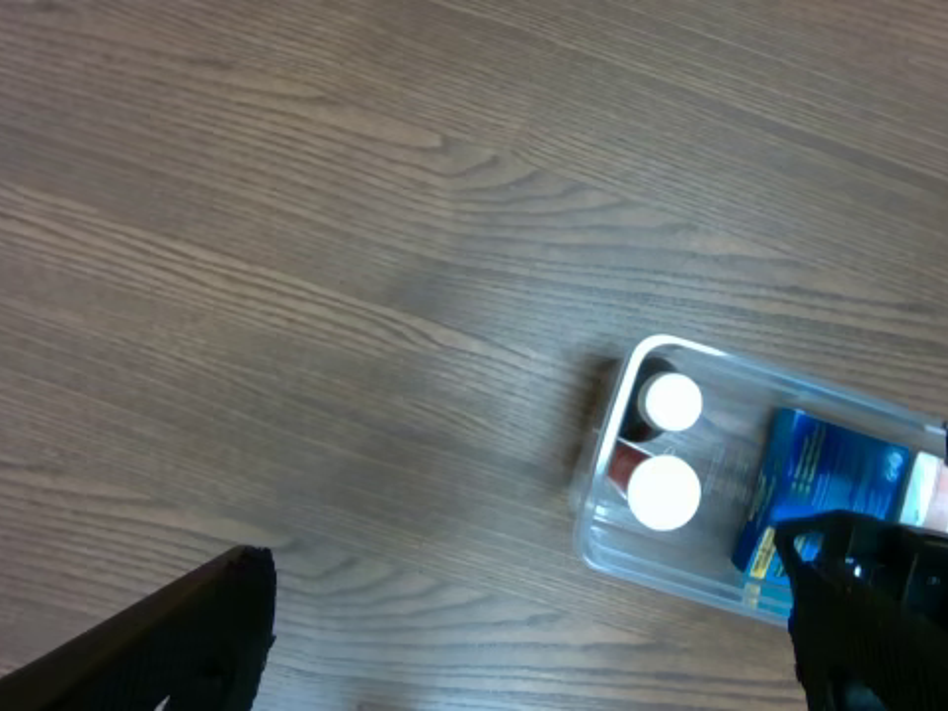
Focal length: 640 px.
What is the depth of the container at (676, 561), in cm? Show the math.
Physical span ≈ 17.0 cm
Opposite edges: (714, 605), (788, 372)
Span in the image = √((788 − 714)² + (605 − 372)²) = 244 px
Distance from the camera = focal length × physical span / span in the image = 640 × 17.0 / 244 = 44.6 cm
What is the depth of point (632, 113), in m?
0.45
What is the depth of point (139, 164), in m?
0.41
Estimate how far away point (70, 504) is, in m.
0.40
